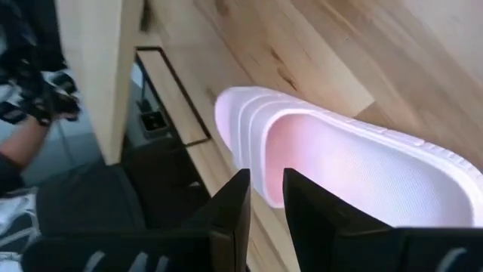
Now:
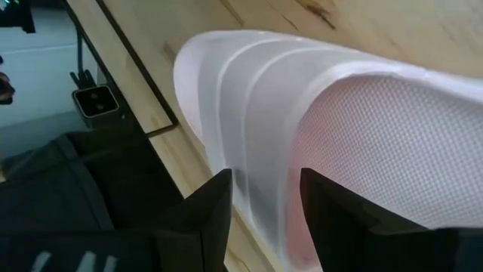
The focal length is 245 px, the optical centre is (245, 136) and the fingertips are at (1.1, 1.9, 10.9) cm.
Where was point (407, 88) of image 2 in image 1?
[315, 120]
